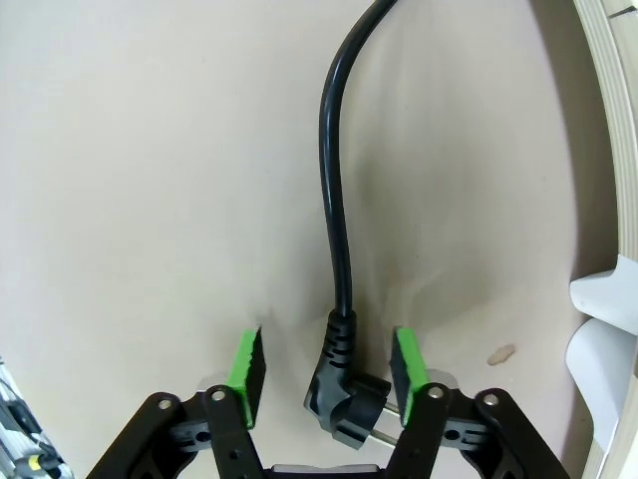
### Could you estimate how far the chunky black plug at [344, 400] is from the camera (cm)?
Approximately 14.5 centimeters.

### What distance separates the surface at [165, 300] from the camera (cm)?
17.0 centimeters, roughly.

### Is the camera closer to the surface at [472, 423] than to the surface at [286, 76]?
Yep.

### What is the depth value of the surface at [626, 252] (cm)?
The camera is 10.2 centimeters from the surface at [626, 252].

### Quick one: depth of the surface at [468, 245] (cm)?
The depth is 15.0 centimeters.

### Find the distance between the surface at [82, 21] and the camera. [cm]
Maybe 13.5 centimeters.

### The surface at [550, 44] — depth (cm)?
Close to 12.1 centimeters.

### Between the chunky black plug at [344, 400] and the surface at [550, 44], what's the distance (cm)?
About 18.6 centimeters apart.

